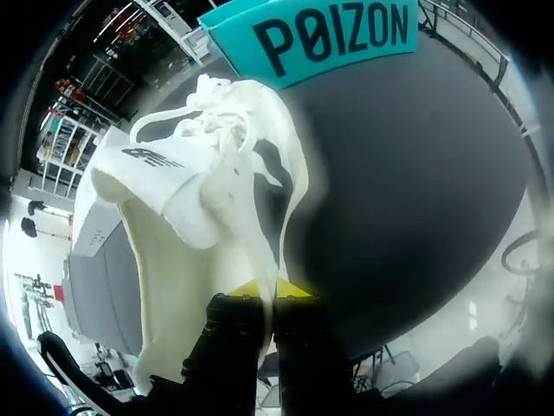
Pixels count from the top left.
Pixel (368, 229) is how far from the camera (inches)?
About 7.0 in
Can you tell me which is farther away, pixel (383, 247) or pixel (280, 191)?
Pixel (280, 191)
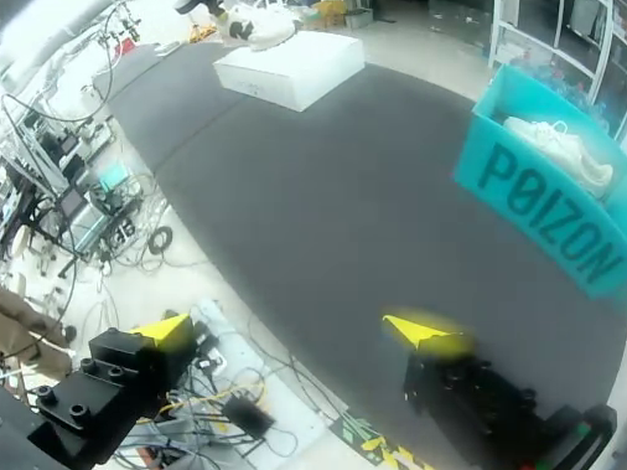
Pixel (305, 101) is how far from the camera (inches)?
About 22.9 in
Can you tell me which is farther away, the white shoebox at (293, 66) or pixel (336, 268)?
The white shoebox at (293, 66)
